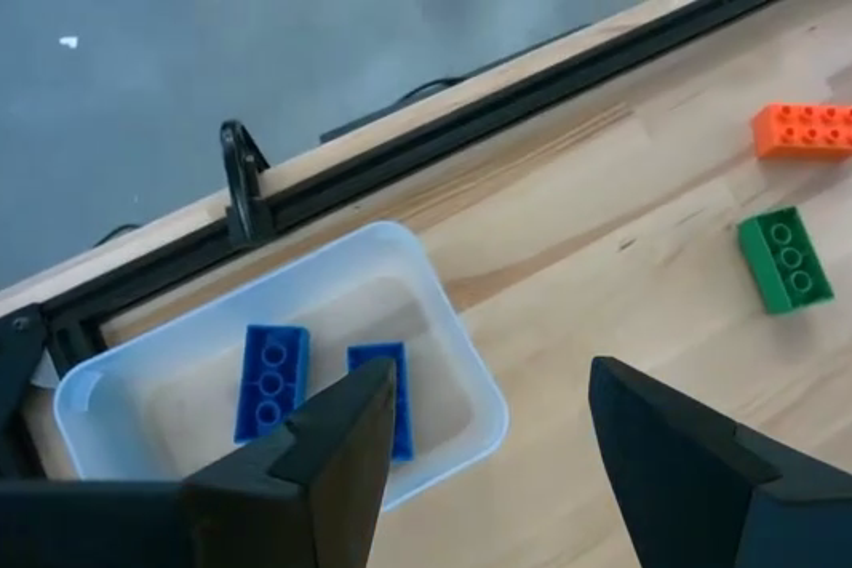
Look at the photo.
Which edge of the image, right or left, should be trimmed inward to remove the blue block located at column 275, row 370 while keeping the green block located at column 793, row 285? left
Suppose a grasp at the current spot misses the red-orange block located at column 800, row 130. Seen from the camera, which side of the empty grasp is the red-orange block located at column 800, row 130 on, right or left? right
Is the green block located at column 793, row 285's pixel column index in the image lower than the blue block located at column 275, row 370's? no
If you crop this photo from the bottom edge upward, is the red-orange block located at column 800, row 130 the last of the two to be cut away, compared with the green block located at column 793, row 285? yes
